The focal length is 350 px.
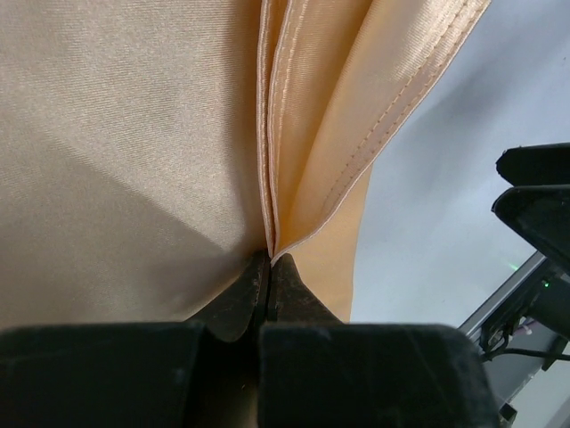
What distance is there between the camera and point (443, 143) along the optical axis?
204mm

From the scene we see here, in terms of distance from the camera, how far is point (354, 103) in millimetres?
131

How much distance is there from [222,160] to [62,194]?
51mm

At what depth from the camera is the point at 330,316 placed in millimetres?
79

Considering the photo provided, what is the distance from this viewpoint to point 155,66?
103mm

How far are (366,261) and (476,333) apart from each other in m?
0.28

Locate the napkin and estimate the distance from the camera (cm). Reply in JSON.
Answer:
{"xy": [117, 134], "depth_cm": 10.5}

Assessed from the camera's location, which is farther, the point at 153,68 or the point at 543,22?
the point at 543,22

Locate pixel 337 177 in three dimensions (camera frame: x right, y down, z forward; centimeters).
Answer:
(2.0, -1.6, 13.8)

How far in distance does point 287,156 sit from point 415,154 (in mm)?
95

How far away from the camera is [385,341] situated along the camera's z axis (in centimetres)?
3.3

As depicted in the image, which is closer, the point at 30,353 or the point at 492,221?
the point at 30,353

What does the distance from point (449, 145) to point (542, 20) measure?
0.300 feet

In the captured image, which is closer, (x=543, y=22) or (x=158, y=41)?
(x=158, y=41)

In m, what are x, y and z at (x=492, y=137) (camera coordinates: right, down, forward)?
(0.139, -0.055, 0.234)

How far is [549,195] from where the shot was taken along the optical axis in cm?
11.7

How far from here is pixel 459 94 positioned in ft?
0.63

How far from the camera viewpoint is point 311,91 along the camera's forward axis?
4.96 inches
